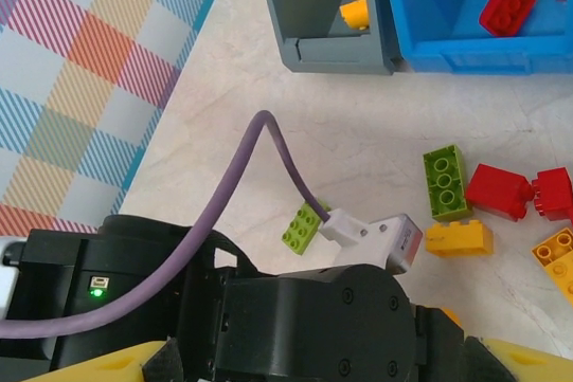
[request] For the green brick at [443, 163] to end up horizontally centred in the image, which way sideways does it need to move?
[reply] left
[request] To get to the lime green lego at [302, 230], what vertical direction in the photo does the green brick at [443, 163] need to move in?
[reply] down
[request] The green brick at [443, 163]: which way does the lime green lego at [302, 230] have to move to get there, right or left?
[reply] right
